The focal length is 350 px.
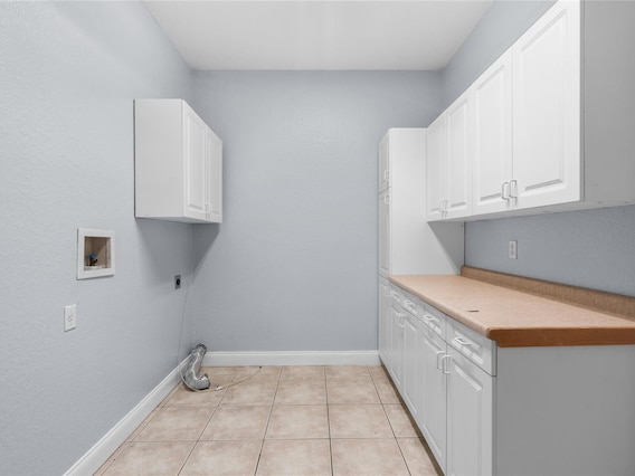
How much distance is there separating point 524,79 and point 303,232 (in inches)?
88.5

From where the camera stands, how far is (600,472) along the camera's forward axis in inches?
48.1

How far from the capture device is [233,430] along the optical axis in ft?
7.51

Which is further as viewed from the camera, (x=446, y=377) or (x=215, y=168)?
(x=215, y=168)

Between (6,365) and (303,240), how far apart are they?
2372mm

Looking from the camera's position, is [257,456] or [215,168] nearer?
[257,456]

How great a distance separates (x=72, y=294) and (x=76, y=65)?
112 centimetres

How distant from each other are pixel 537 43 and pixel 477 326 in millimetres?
1203

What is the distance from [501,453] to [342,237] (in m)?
2.36

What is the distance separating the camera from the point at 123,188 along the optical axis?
2180 mm

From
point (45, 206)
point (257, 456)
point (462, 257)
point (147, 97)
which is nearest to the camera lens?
point (45, 206)

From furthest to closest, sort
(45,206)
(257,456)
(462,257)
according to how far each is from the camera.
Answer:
(462,257), (257,456), (45,206)

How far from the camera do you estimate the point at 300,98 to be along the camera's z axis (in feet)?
11.2

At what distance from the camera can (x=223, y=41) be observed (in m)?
2.95

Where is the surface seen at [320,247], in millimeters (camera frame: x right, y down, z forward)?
(28, 94, 3416)

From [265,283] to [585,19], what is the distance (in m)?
2.90

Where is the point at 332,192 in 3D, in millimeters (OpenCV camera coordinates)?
(148, -442, 3411)

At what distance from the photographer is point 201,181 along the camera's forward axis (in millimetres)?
2734

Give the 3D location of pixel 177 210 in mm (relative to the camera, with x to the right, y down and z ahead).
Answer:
(-949, -185, 2369)

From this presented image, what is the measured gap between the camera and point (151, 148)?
7.68 ft

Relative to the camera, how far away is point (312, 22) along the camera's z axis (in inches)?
106

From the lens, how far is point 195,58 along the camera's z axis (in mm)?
3223
